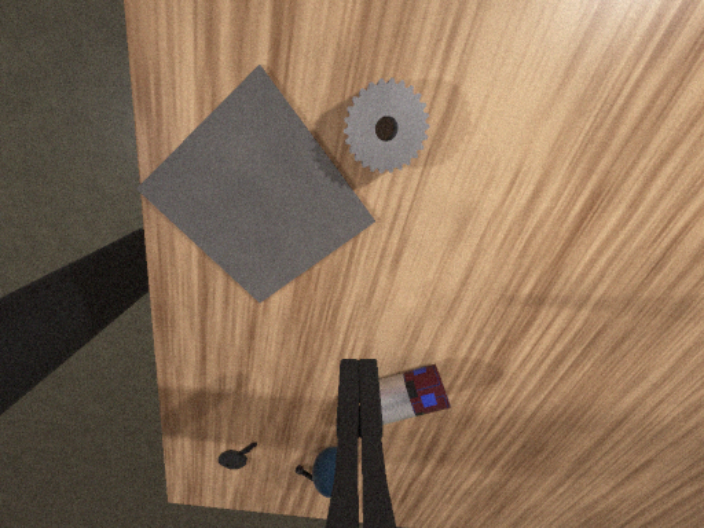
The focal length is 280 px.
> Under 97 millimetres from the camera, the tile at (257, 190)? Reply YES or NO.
NO
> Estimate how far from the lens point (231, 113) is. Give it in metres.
The depth is 0.150 metres.
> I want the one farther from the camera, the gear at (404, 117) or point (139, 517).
That's point (139, 517).
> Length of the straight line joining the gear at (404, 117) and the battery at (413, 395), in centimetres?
About 18.7 centimetres, straight-line.
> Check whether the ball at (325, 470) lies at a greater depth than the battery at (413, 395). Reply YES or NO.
YES
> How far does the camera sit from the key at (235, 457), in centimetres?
Its depth is about 28.4 centimetres.
